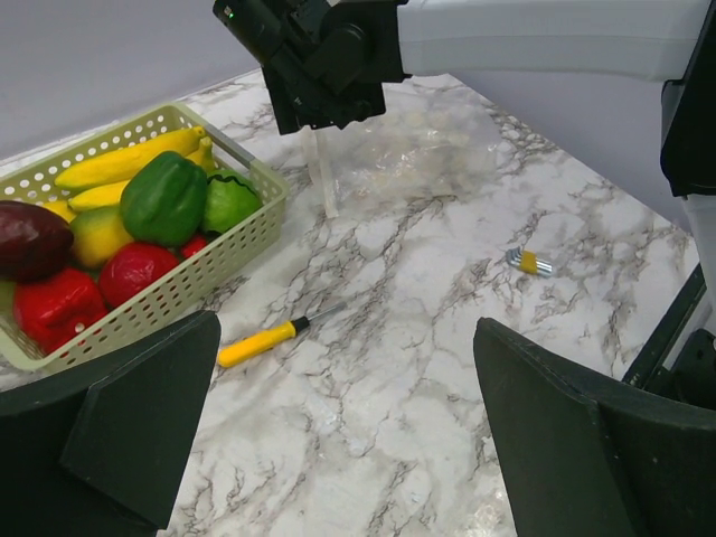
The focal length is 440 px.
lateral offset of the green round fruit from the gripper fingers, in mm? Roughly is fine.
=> Left by 131 millimetres
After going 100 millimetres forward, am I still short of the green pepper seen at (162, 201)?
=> Yep
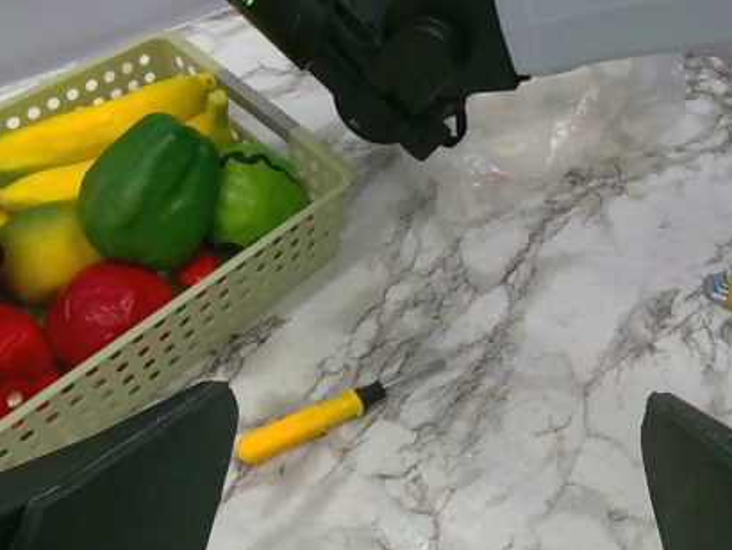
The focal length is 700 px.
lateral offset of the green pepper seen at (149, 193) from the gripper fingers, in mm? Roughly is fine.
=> Left by 177 millimetres
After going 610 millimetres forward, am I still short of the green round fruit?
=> Nope
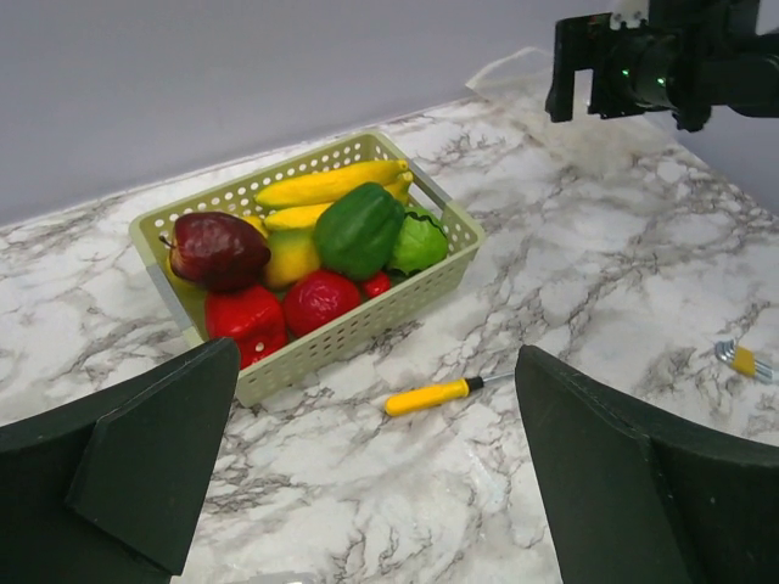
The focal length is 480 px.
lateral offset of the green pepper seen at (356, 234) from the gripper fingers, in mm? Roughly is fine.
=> Left by 27 millimetres
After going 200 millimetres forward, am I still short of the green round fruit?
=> Yep
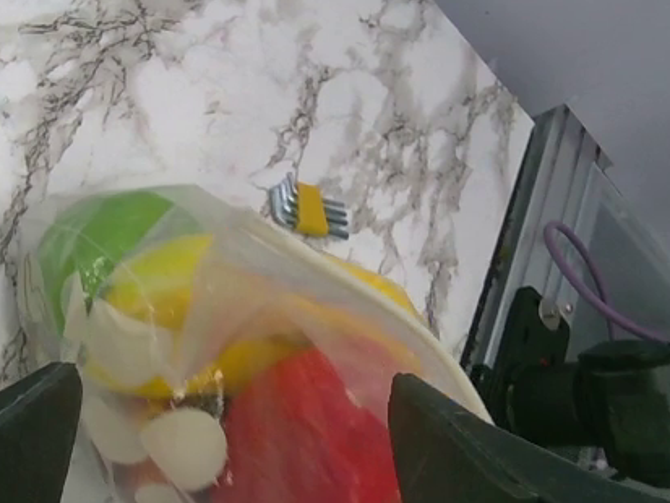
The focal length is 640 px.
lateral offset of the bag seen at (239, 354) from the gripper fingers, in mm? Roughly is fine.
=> Right by 1 millimetre
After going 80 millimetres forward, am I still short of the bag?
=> Nope
